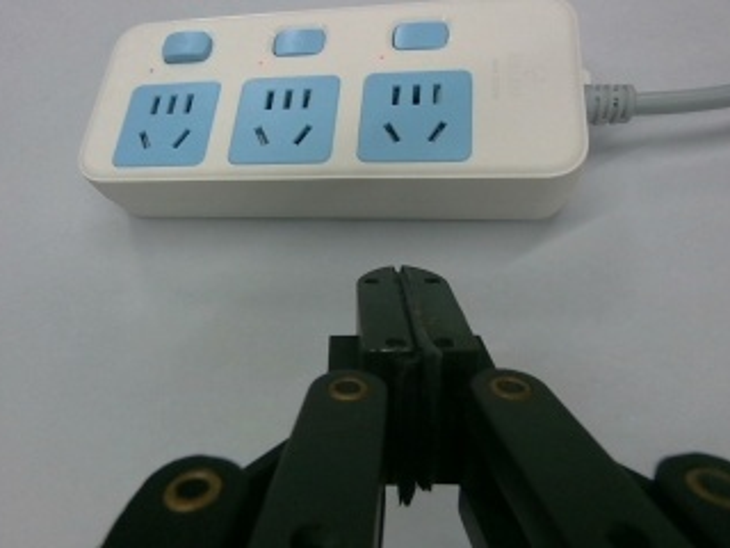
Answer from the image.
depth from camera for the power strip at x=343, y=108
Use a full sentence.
Relative to the camera, the power strip at x=343, y=108 sits at a depth of 0.158 metres.

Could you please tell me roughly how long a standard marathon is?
A standard marathon is about 42.2 kilometres long.

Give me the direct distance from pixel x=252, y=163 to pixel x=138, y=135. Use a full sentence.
The straight-line distance between pixel x=252, y=163 and pixel x=138, y=135 is 0.045 metres.

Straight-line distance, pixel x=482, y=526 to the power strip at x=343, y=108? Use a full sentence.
Measured point to point, pixel x=482, y=526 and the power strip at x=343, y=108 are 0.127 metres apart.

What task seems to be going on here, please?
Possibly reaching for a power strip

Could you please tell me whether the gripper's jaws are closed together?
Yes, they are closed.

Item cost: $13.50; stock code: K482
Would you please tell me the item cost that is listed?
$13.50

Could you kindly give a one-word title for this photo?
Robotics

